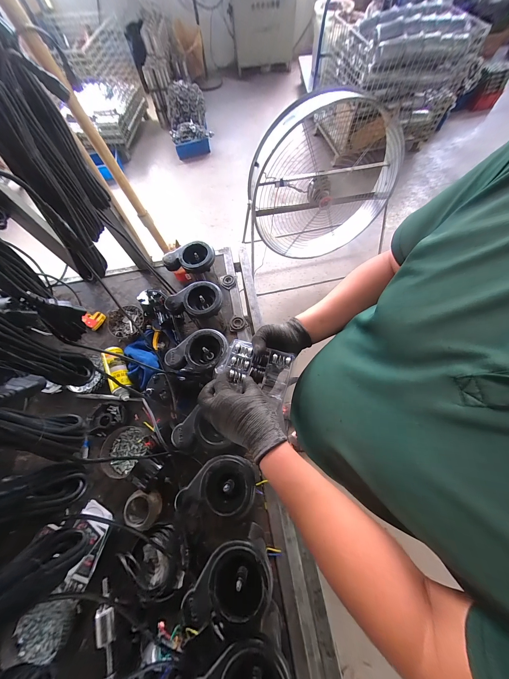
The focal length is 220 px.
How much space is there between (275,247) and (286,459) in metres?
1.453

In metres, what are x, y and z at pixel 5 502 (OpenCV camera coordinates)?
(-0.295, 0.194, 0.265)

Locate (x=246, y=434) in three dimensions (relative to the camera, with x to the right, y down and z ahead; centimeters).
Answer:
(-1.2, 14.8, 34.6)

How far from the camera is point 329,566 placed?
25.9 cm

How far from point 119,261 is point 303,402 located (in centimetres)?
134.7

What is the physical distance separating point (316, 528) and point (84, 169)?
33.51 inches

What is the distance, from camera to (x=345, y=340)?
15.65 inches

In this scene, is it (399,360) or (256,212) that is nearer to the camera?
(399,360)

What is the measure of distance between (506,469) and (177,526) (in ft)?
2.204

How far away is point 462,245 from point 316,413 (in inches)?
11.65

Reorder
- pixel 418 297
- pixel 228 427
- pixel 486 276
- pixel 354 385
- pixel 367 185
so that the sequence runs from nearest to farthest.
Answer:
pixel 486 276 → pixel 418 297 → pixel 354 385 → pixel 228 427 → pixel 367 185

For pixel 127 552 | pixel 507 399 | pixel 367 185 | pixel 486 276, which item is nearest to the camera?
pixel 507 399

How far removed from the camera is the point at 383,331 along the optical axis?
0.289 m

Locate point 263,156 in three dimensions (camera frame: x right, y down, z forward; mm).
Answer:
(47, -930, 1135)

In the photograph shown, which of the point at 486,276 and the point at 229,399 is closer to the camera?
the point at 486,276

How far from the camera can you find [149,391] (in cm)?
66.2

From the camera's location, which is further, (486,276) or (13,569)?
(13,569)

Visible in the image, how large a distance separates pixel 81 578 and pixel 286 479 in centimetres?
66.1

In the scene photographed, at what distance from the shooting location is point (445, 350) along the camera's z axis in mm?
213

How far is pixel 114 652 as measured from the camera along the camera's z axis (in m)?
0.493

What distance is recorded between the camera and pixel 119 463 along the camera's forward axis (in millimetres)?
658

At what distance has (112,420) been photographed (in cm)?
71.0

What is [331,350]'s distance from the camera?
0.420 meters
